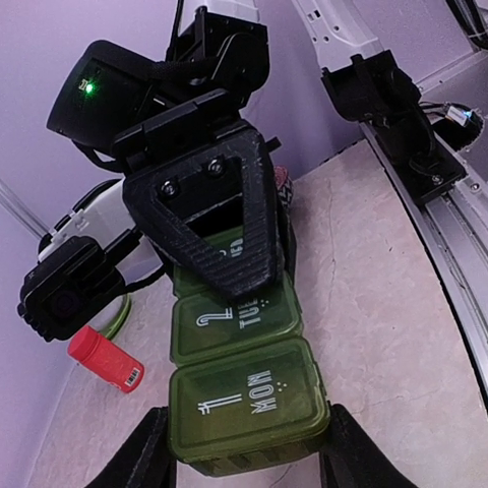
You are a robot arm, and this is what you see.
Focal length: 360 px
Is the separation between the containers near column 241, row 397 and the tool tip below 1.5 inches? yep
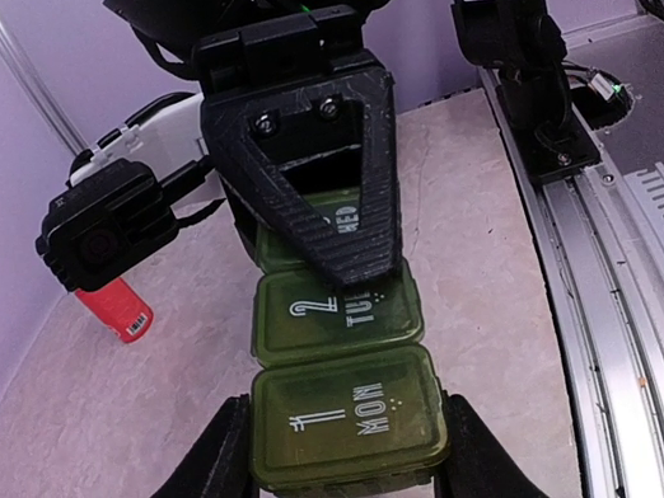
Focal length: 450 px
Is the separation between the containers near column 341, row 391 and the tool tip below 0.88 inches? yep
